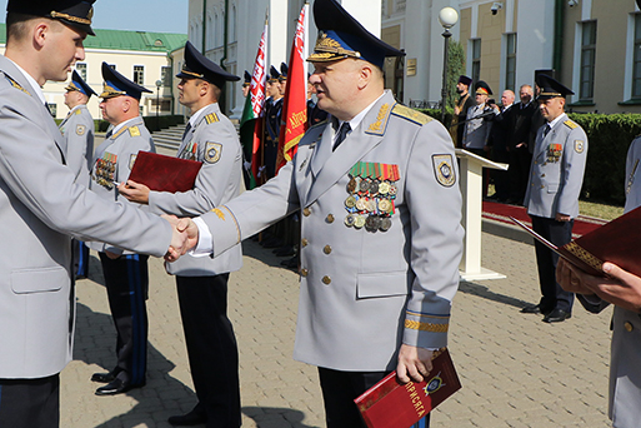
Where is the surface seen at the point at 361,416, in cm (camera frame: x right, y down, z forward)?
(14, 69, 284)

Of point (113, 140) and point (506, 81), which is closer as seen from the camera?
point (113, 140)

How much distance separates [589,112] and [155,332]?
13268 mm

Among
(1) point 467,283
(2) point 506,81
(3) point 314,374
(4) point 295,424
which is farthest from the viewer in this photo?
(2) point 506,81

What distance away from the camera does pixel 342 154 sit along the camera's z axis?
302 cm

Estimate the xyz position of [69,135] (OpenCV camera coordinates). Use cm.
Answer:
(-249, -78, 812)

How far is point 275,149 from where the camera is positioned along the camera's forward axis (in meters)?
11.0

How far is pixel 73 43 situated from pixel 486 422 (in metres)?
3.28

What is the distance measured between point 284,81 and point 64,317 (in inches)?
334

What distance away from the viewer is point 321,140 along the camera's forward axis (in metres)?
3.24

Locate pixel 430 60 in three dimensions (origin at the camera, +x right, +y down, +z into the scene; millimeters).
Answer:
(3095, -4306, 22746)

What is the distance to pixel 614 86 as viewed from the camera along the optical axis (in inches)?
665

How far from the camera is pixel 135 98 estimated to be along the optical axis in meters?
5.89

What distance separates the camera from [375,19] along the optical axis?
18.0m

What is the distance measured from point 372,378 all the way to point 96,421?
2580mm

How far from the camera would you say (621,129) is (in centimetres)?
1352

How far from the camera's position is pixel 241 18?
102 feet

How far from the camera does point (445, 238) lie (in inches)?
113

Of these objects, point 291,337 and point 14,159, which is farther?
point 291,337

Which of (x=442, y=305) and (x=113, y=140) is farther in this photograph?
(x=113, y=140)

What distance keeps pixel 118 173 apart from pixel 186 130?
76cm

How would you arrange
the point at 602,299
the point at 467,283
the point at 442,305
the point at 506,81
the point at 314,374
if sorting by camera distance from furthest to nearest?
the point at 506,81 > the point at 467,283 > the point at 314,374 > the point at 442,305 > the point at 602,299

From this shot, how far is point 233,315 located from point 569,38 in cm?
1335
